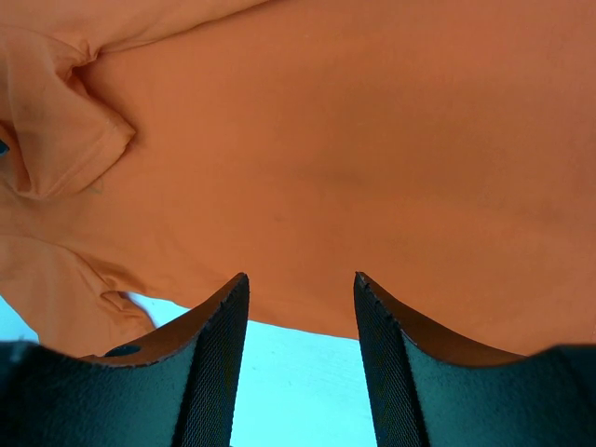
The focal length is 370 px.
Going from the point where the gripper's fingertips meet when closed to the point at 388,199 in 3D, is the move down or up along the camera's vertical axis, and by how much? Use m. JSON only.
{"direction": "up", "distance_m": 0.037}

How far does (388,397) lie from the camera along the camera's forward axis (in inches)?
3.54

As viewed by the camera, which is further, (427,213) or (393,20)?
(427,213)

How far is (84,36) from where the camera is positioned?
0.783 feet

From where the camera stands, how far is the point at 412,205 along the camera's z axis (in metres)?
0.229

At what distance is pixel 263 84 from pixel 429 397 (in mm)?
212

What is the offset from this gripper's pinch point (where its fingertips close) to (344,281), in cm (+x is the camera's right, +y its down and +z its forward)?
(2.9, 1.9, 11.2)

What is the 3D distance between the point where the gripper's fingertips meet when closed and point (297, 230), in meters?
0.110

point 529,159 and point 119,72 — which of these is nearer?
point 529,159

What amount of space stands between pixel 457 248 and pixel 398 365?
168mm

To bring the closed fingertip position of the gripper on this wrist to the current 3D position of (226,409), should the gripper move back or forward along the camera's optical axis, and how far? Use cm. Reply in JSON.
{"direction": "back", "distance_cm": 4.4}

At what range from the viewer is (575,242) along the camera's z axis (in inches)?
8.22

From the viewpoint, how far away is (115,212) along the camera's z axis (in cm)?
29.9

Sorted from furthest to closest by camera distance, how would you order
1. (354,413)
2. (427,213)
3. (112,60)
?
(354,413)
(112,60)
(427,213)

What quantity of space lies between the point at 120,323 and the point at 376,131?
28.1 centimetres

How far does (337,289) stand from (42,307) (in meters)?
0.308

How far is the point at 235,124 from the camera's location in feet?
0.801

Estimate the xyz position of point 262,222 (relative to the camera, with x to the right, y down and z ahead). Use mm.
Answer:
(-31, -5, 264)

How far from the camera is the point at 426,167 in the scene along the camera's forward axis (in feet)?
0.719

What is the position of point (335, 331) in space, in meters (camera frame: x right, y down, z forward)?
(0.023, 0.078, 0.277)

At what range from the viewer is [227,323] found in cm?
10.4

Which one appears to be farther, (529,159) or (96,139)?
(96,139)

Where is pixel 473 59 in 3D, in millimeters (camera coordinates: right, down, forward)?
(90, -91, 193)

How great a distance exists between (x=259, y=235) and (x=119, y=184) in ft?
0.401

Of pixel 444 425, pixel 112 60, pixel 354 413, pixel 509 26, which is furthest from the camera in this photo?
pixel 354 413

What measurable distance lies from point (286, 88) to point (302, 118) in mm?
20

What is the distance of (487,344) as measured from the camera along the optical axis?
245 mm
